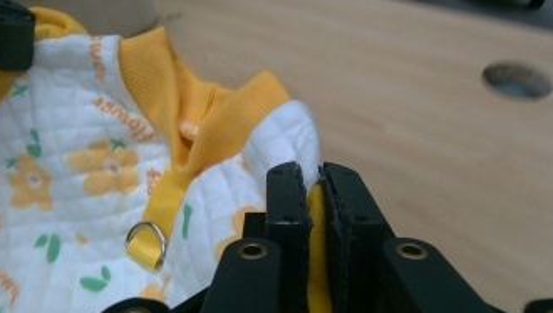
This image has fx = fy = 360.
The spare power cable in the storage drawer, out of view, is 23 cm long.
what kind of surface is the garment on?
It's on a light wood-look tabletop.
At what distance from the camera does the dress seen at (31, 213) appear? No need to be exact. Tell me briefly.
The camera is separated from the dress seen at (31, 213) by 18 cm.
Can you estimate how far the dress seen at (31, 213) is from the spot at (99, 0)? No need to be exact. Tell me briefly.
Going straight from the spot at (99, 0) to the dress seen at (31, 213) covers 22 cm.
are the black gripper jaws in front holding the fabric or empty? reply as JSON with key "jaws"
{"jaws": "holding the fabric"}
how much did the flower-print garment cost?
Can't tell the price from the photo.
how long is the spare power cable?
23 cm
